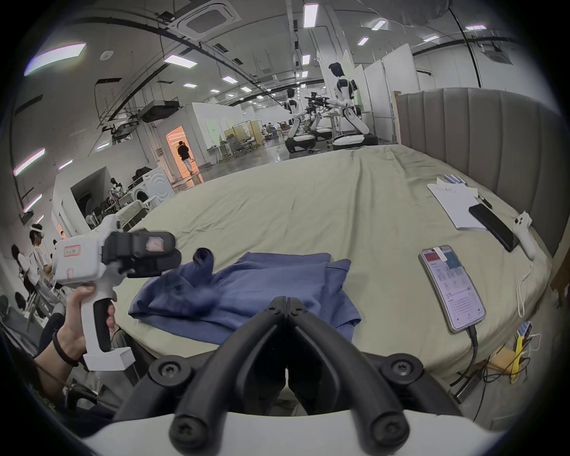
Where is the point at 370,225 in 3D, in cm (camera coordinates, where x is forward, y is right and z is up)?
(33.1, 18.2, 0.7)

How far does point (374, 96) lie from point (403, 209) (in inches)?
160.74

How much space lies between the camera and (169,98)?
4909 millimetres

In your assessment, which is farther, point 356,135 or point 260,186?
point 356,135

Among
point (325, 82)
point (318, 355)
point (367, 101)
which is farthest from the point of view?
point (325, 82)

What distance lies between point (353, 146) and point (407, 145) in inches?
61.76

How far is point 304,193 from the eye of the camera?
1.784ft

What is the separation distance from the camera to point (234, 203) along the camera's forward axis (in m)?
0.63

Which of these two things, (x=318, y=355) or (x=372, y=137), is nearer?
(x=318, y=355)

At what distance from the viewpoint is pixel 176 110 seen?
5327 mm

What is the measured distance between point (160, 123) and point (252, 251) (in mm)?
9174

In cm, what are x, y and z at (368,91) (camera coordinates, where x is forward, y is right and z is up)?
(279.2, 198.0, 322.7)

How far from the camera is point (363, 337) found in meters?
0.17

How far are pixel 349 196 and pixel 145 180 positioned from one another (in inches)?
121.87

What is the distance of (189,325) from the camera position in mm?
223

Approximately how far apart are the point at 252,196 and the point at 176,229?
1.108ft

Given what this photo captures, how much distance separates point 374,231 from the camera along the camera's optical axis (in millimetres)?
312

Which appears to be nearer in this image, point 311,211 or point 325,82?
point 311,211

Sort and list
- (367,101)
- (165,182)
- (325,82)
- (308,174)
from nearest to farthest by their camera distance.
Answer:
(308,174), (165,182), (367,101), (325,82)

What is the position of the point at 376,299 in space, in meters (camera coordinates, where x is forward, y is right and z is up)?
(0.202, 0.129, -0.100)

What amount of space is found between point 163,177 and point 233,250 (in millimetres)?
3202

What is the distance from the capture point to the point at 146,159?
5.62 metres

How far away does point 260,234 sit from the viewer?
408 millimetres
